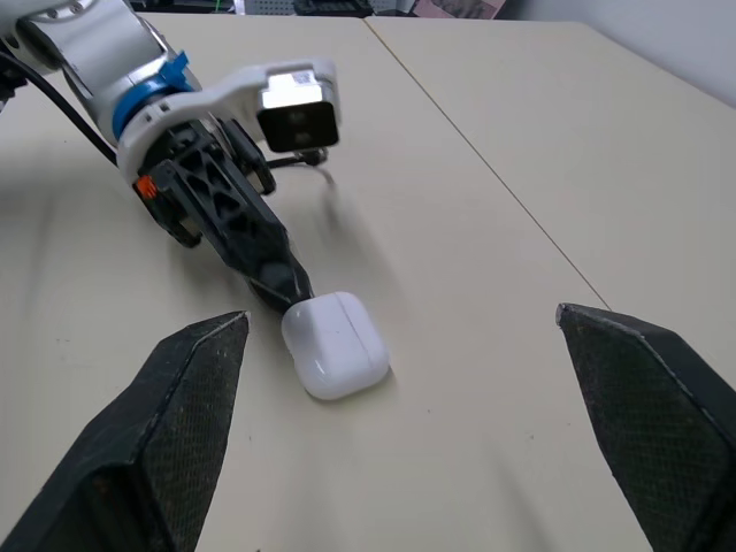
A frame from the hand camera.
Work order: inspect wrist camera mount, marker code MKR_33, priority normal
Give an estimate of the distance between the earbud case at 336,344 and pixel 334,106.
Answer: 4.7 in
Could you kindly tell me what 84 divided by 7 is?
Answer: 84 divided by 7 is 12.
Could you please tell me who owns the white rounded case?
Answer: Sorry, I can't tell from the photo.
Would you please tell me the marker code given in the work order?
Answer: The code is MKR_33.
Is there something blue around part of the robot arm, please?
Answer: Yes, there is.
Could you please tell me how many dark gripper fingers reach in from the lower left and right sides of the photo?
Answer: There are two dark gripper fingers.
